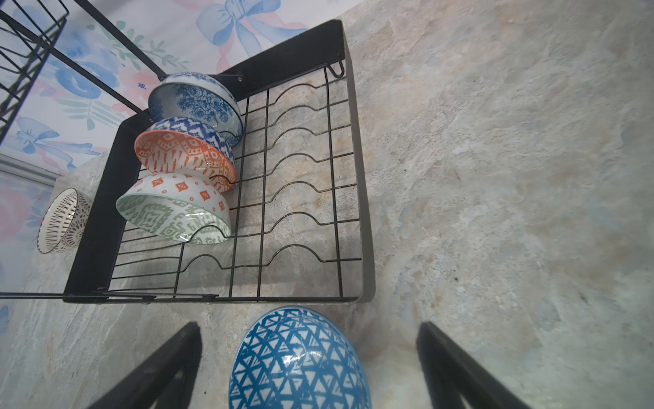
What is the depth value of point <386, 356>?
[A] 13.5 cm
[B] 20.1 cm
[B] 20.1 cm
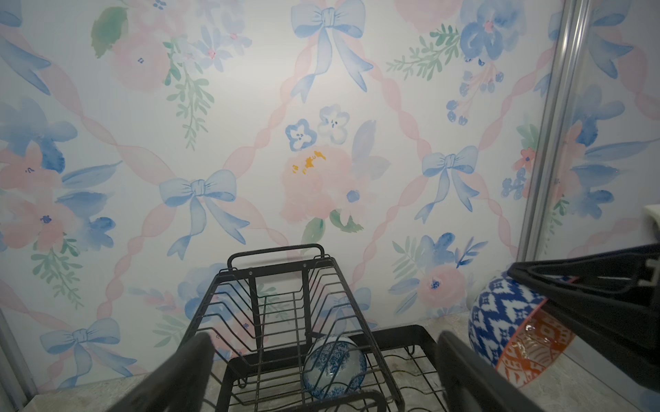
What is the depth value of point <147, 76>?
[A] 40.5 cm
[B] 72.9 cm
[A] 40.5 cm
